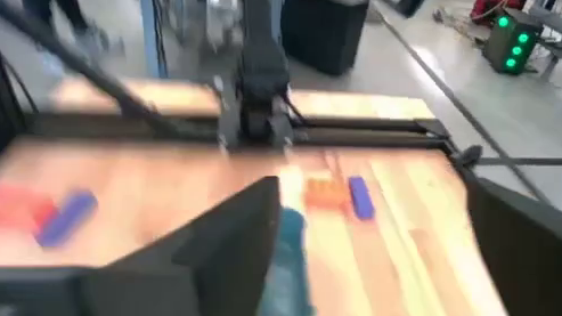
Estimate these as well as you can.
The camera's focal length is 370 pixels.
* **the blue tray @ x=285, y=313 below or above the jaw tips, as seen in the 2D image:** below
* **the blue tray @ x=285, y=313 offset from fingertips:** 6.4 centimeters to the left; 26.6 centimeters down; 21.2 centimeters forward
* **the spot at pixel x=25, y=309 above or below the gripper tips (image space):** below
